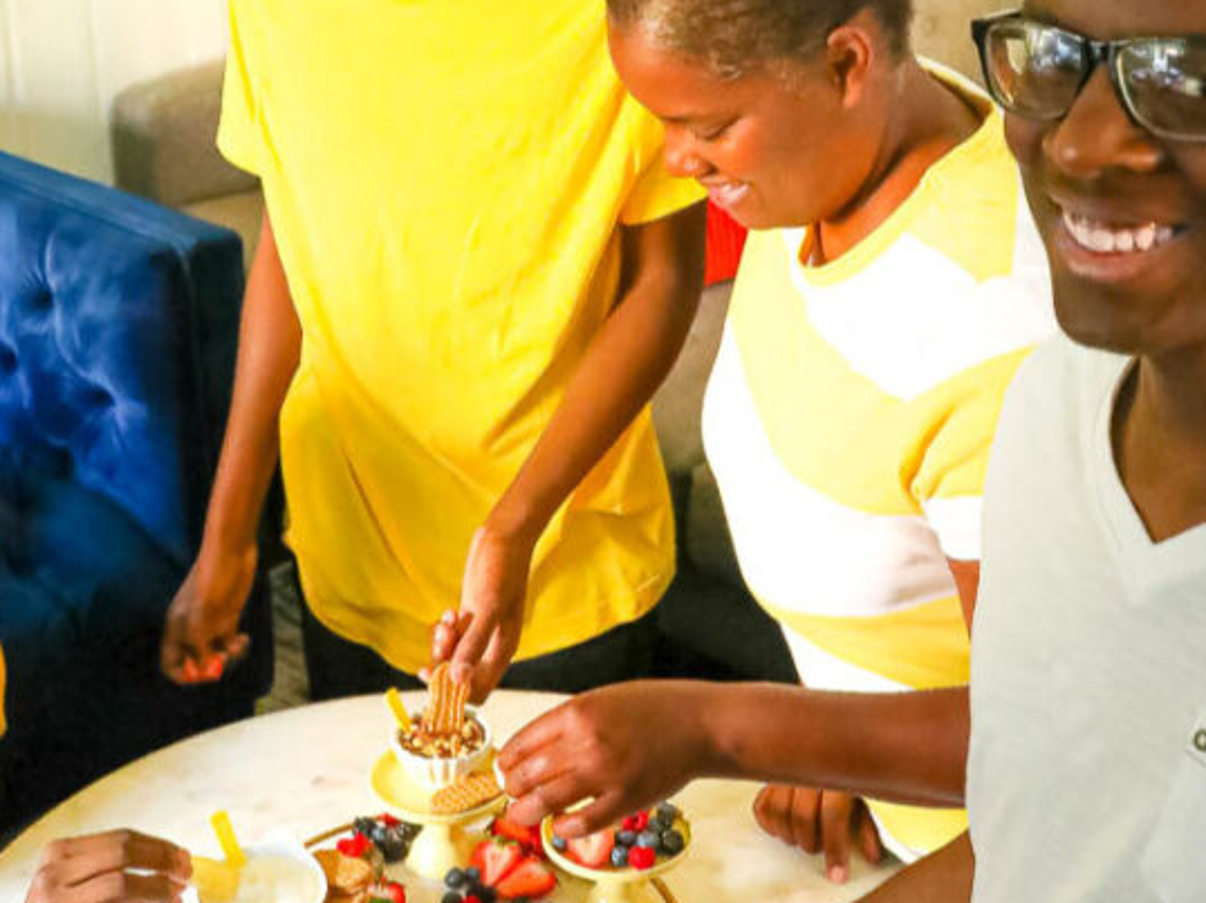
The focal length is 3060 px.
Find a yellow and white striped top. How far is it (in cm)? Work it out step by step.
Location: (877, 424)
Endpoints: (897, 852), (931, 68)
Size in the image = √((931 - 897)² + (852 - 68)²) = 785 px
Real size ≈ 51.1 cm
Distance = focal length × real size / size in the image = 3060 × 51.1 / 785 = 199.2 cm
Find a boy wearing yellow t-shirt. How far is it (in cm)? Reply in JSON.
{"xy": [438, 171], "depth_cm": 244.9}
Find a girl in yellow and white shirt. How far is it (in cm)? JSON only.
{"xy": [826, 312], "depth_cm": 200.1}
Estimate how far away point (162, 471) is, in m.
3.103
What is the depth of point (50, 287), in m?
3.151
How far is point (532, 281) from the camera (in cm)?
247.7
